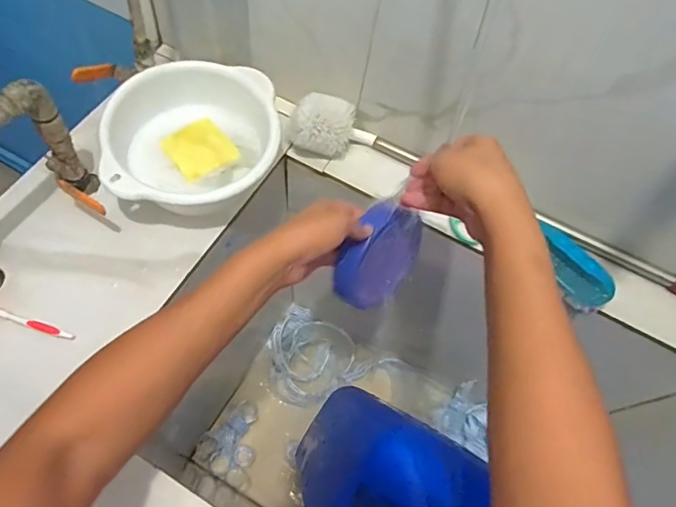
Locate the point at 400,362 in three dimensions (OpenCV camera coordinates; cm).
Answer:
(11.8, 21.5, 93.7)

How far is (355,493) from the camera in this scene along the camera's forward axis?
413 millimetres

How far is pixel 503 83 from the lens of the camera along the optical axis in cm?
52.5

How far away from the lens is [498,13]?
0.489 meters

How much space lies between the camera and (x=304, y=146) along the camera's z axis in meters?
0.622

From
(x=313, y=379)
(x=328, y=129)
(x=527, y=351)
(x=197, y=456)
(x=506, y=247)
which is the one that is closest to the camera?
(x=527, y=351)

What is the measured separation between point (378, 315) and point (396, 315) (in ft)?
0.122

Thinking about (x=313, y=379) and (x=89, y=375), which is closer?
(x=89, y=375)

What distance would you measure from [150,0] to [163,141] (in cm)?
24.0

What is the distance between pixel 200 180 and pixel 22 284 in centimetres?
24.2

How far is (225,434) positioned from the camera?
32.32 inches

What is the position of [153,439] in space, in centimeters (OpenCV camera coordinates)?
(-32.5, 32.8, 78.6)

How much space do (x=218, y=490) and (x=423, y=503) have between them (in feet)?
1.801

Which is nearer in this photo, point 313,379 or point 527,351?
point 527,351

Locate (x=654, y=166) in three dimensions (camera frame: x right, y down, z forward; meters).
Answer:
(0.311, -0.084, 0.523)

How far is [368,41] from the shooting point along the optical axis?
57.8 centimetres

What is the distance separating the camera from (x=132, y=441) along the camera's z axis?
0.312 m

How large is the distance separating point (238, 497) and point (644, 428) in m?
0.621

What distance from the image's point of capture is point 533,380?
0.930 feet

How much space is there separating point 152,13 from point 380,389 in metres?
0.738

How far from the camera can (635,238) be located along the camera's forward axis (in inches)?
23.74

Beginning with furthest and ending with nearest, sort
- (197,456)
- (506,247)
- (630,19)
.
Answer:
(197,456)
(630,19)
(506,247)

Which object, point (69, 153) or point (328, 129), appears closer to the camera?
point (69, 153)
